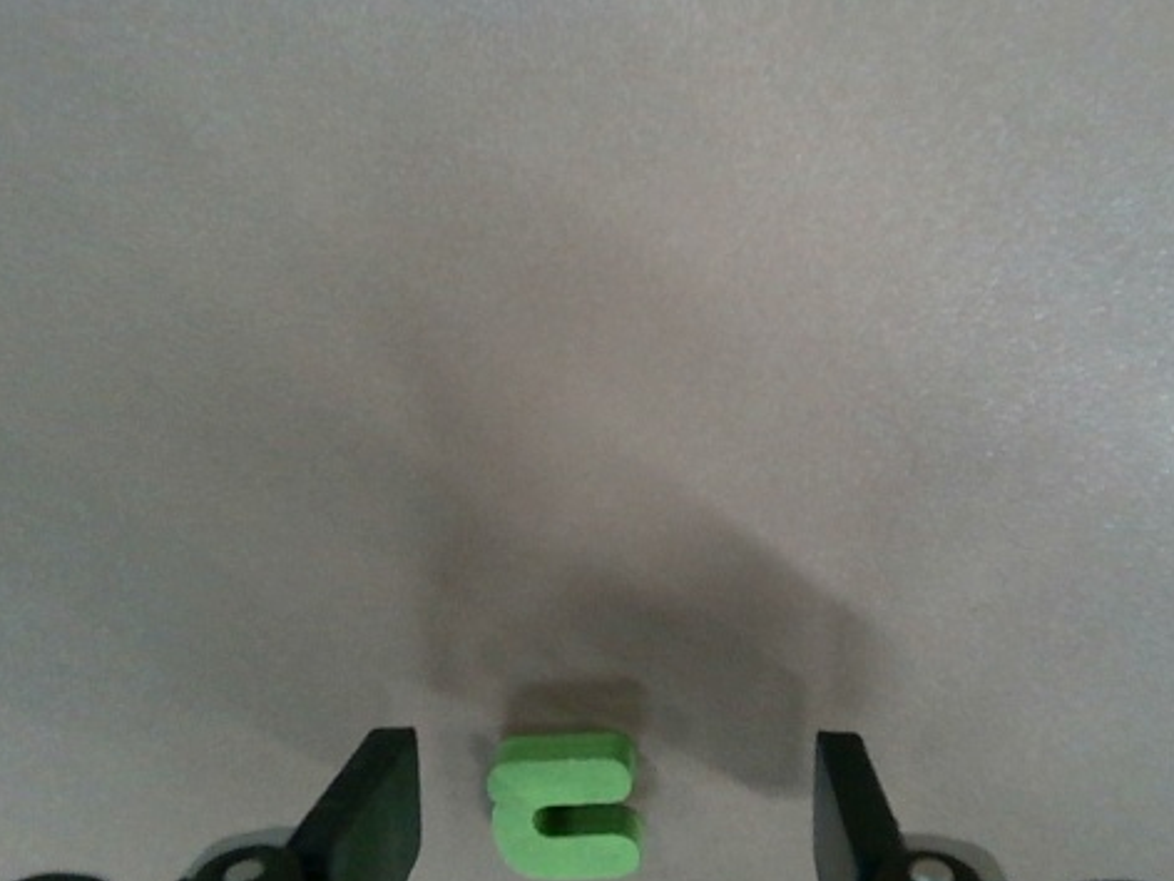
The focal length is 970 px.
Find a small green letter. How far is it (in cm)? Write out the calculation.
Location: (563, 825)
Endpoints: (559, 736), (569, 880)
Apparent span = sqrt((569 - 559)^2 + (880 - 736)^2) = 144 px
Physical span: about 2.5 cm
Depth = focal length * physical span / apparent span = 970 * 2.5 / 144 = 16.8 cm
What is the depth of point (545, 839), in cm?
16.0
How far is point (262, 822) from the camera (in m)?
0.169
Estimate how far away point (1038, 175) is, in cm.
13.8
